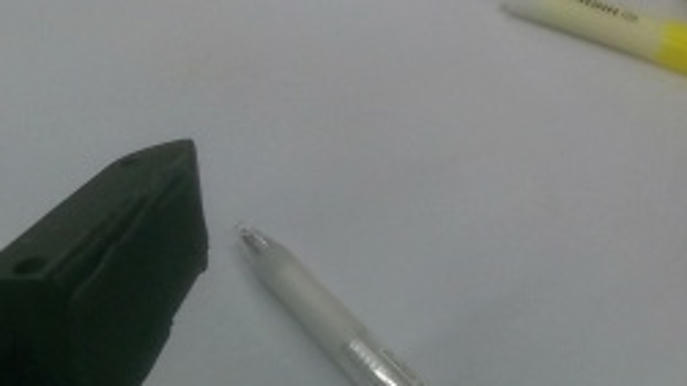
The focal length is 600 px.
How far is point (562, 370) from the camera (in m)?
0.166
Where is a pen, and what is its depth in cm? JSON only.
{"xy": [359, 357], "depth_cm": 16.2}
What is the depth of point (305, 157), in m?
0.221
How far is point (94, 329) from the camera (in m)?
0.062
